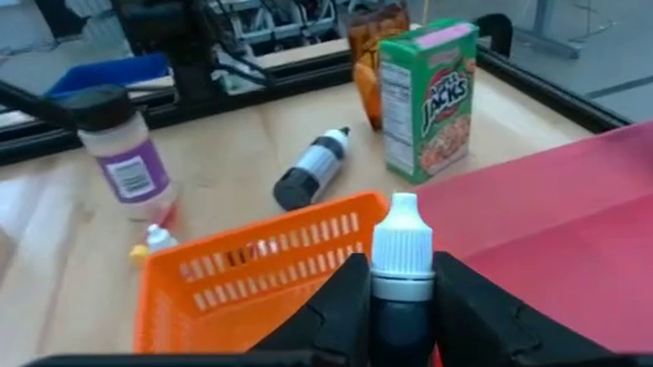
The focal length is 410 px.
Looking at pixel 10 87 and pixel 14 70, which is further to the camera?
pixel 14 70

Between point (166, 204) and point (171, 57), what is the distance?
8.09 inches

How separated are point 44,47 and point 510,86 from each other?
4567 millimetres

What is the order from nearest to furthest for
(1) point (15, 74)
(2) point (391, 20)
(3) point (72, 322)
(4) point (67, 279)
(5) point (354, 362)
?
(5) point (354, 362) < (3) point (72, 322) < (4) point (67, 279) < (2) point (391, 20) < (1) point (15, 74)

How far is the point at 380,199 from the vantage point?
263mm

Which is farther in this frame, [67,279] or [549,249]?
[67,279]

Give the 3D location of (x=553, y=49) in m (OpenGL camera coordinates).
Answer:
(1.476, 0.869, -2.575)

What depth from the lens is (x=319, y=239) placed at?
0.28m

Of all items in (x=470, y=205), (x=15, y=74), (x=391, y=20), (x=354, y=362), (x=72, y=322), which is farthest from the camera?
(x=15, y=74)

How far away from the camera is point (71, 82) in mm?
2070

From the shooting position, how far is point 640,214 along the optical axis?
0.29m

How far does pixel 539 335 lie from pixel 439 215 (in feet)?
0.68

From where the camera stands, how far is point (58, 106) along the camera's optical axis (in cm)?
49.3

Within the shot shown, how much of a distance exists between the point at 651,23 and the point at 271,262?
3.58 metres

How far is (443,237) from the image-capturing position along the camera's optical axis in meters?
0.27

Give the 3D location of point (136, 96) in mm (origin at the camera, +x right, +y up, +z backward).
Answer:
(-256, 117, -579)

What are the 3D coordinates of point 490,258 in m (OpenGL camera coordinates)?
(0.116, -0.053, -0.281)

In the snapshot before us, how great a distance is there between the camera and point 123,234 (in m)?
0.37

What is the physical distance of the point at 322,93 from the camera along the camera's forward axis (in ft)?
1.81

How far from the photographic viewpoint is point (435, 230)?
10.54 inches

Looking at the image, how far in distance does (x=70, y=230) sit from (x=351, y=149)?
0.27 m

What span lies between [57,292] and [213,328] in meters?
0.14
